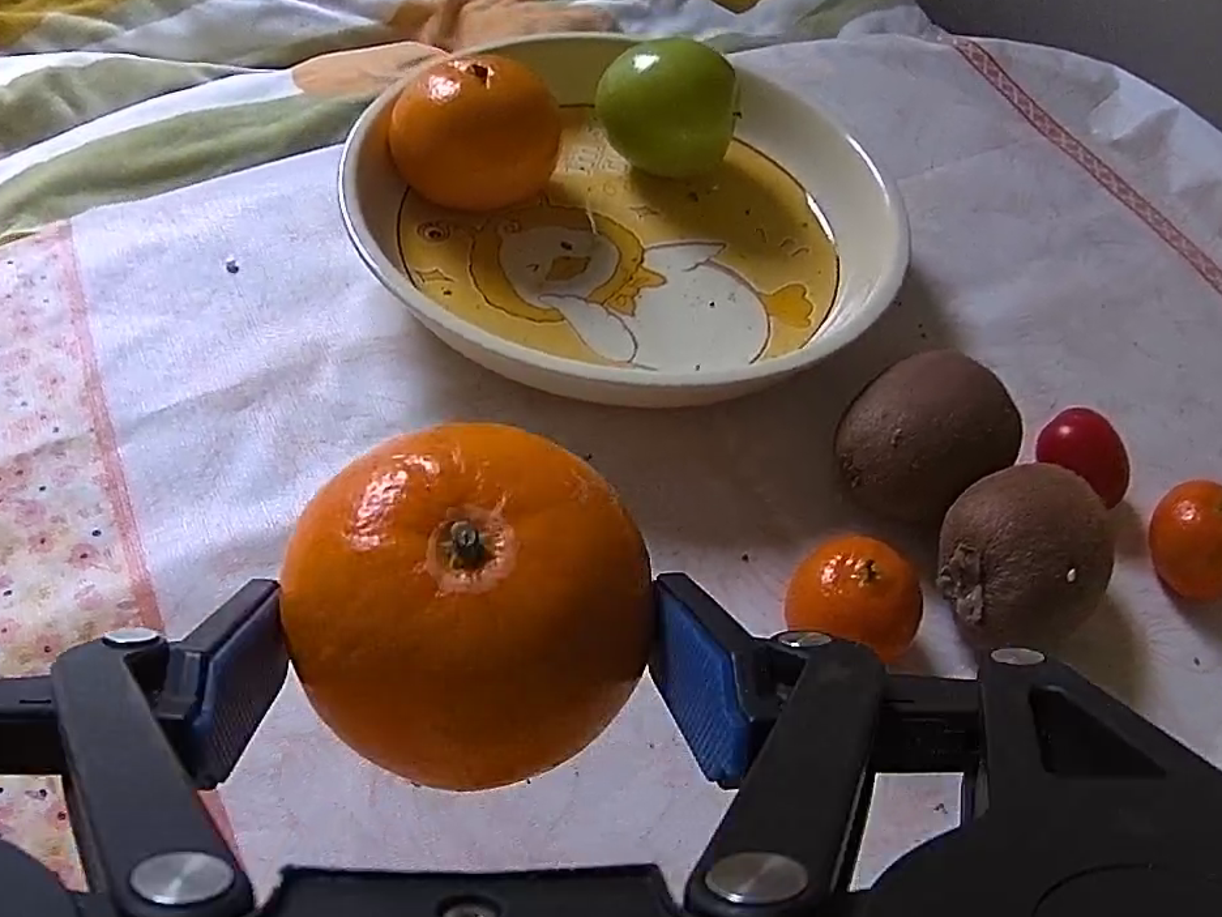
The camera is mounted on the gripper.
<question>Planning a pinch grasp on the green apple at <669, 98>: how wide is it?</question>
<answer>53 mm</answer>
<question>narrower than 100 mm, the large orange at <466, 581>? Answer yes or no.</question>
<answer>yes</answer>
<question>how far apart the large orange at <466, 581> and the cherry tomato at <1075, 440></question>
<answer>239 mm</answer>
